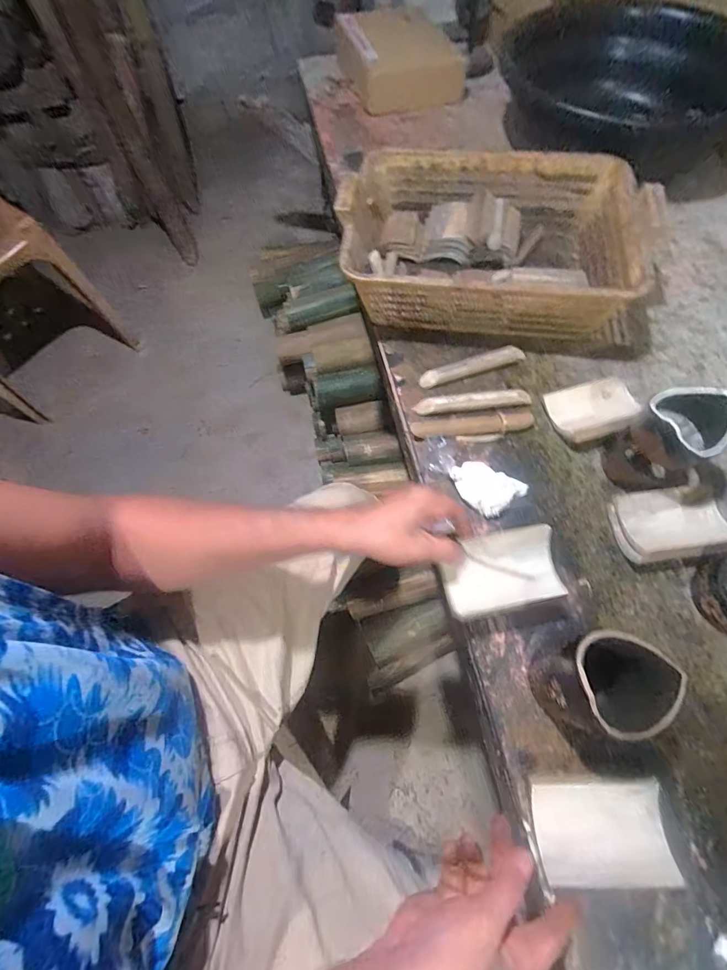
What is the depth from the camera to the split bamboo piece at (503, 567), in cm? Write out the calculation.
Edge pixels: (442, 586), (553, 558)
Real size across the view ≈ 11.8 cm
Apparent size = √((553 − 442)² + (586 − 558)²) = 114 px
Focal length ≈ 420 px
Distance from the camera = focal length × real size / apparent size = 420 × 11.8 / 114 = 43.5 cm
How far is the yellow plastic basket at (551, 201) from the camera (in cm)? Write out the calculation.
Edge pixels: (335, 211), (667, 224)
Real size across the view ≈ 49.8 cm
Apparent size = √((667 − 335)² + (224 − 211)²) = 332 px
Distance from the camera = focal length × real size / apparent size = 420 × 49.8 / 332 = 63.0 cm
